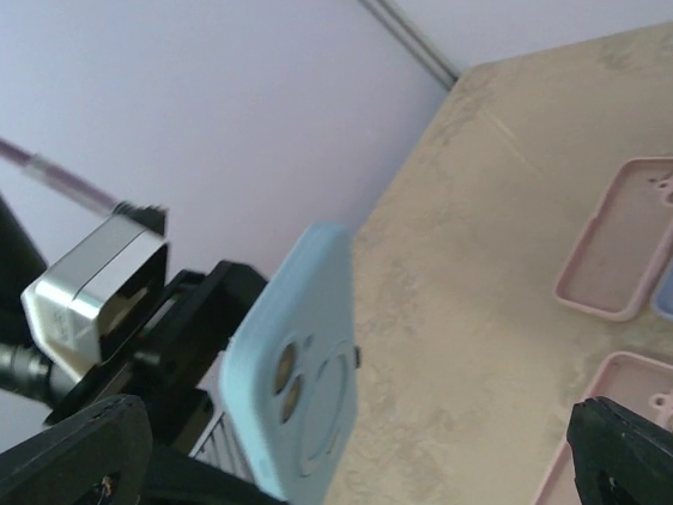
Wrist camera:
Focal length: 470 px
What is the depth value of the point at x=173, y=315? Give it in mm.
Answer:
Estimated at 225 mm.
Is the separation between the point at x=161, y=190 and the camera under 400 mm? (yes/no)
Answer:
no
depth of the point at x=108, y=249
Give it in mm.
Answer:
Estimated at 171 mm.
